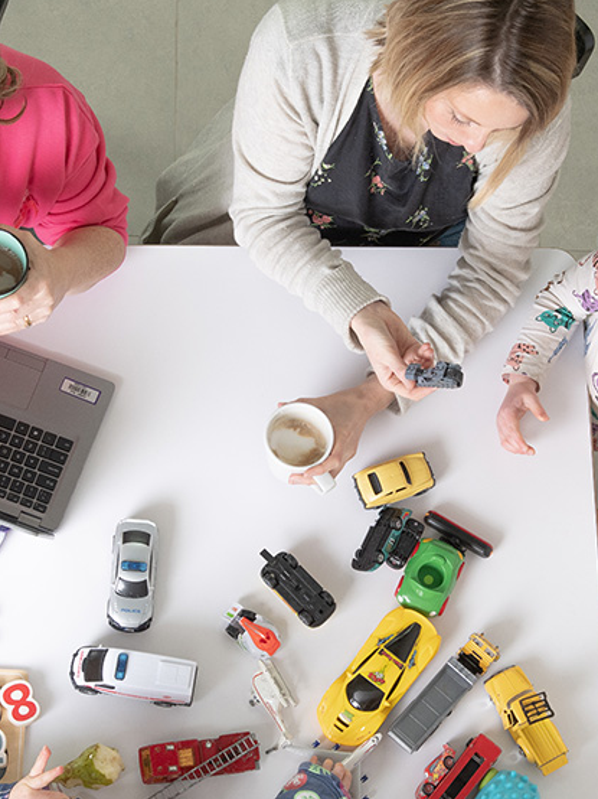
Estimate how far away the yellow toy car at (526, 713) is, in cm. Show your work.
Edges: (504, 668), (553, 770)
Actual size: about 14.9 cm
Apparent size = sqrt((553 - 504)^2 + (770 - 668)^2) = 113 px
Focal length: about 1070 px
Depth = focal length * actual size / apparent size = 1070 * 14.9 / 113 = 141.1 cm
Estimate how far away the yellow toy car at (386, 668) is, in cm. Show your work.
Edges: (425, 616), (327, 742)
Actual size: about 21.3 cm
Apparent size = sqrt((425 - 327)^2 + (742 - 616)^2) = 160 px
Depth = focal length * actual size / apparent size = 1070 * 21.3 / 160 = 142.4 cm
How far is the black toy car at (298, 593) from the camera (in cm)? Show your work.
Edges: (261, 550), (327, 619)
Actual size: about 12.8 cm
Apparent size = sqrt((327 - 261)^2 + (619 - 550)^2) = 95 px
Depth = focal length * actual size / apparent size = 1070 * 12.8 / 95 = 144.2 cm
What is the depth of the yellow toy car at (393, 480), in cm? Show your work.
Edges: (358, 492), (430, 469)
Actual size: about 10.5 cm
Apparent size = sqrt((430 - 358)^2 + (492 - 469)^2) = 76 px
Depth = focal length * actual size / apparent size = 1070 * 10.5 / 76 = 147.8 cm
